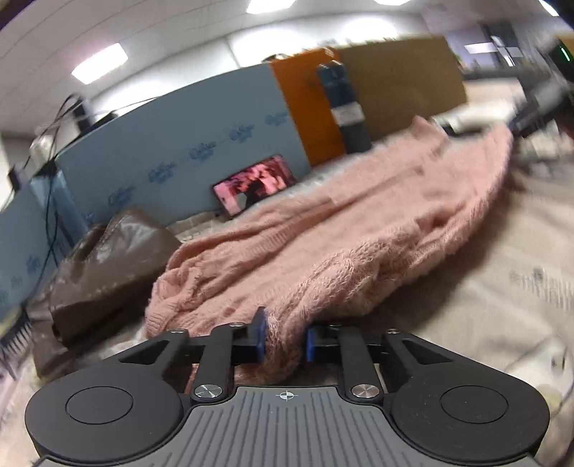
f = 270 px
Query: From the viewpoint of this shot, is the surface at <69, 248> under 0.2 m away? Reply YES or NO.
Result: NO
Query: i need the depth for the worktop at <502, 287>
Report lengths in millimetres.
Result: Close to 115 mm.
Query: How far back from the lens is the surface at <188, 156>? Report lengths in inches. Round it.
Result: The camera is 17 in from the surface at <188, 156>.
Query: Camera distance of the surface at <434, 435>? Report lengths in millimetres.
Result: It's about 41 mm away.
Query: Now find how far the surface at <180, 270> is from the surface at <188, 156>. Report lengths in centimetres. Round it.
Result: About 28 cm, straight-line.
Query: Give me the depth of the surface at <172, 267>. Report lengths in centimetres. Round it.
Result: The depth is 26 cm.
